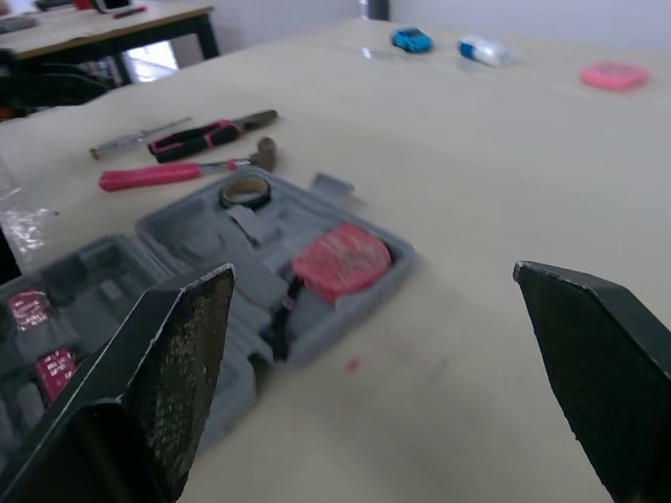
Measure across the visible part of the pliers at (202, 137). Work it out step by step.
Physical size ≈ 15.4 cm
Edge pixels: (153, 154), (276, 113)
Apparent size = √((276 - 153)² + (154 - 113)²) = 130 px
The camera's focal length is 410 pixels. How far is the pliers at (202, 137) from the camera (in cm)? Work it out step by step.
Distance from the camera = focal length × physical size / apparent size = 410 × 15.4 / 130 = 48.6 cm
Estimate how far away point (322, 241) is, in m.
0.287
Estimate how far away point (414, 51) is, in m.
0.679
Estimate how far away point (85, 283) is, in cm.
30.1
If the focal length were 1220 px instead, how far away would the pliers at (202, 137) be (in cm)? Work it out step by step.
Distance from the camera = focal length × physical size / apparent size = 1220 × 15.4 / 130 = 144.5 cm
